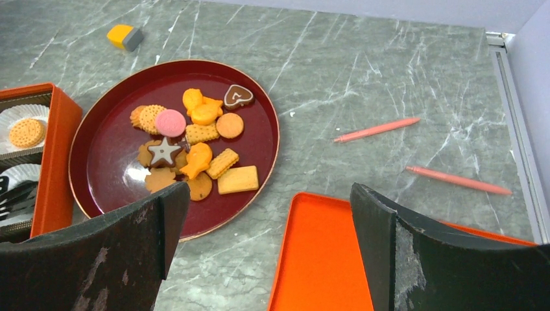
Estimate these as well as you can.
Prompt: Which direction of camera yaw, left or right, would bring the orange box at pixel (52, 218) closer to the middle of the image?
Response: left

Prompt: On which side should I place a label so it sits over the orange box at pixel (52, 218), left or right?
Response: left

